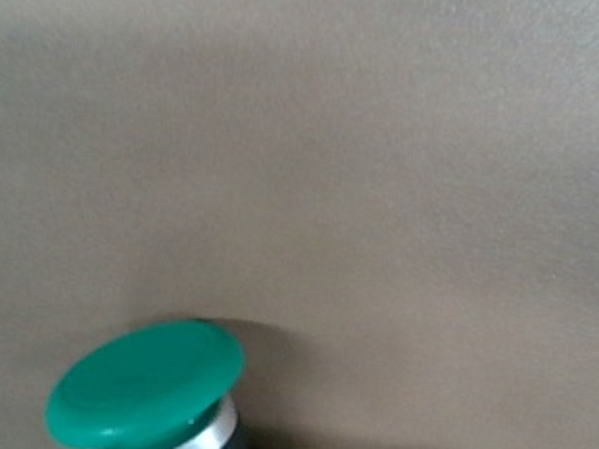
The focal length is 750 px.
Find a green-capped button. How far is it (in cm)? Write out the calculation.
Pixel: (133, 398)
Edge pixels: (54, 437), (238, 346)
Size in pixels = √((238 - 54)² + (437 - 346)²) = 205 px
Physical size ≈ 3.8 cm
Depth = focal length × physical size / size in pixels = 750 × 3.8 / 205 = 13.9 cm
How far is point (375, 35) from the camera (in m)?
0.14
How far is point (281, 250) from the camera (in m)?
0.15
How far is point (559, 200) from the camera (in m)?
0.14
